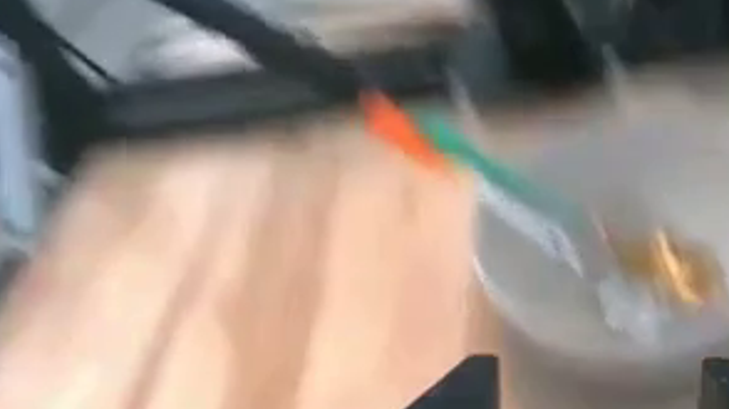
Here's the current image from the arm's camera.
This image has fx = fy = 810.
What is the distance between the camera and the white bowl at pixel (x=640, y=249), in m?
I'd say 0.417 meters.
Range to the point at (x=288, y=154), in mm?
601 millimeters, roughly.
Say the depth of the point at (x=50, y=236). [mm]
613 millimeters or so.
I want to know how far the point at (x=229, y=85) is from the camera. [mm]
The depth is 662 millimeters.
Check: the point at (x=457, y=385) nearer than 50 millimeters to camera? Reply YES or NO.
NO
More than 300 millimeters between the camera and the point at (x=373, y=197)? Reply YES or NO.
YES
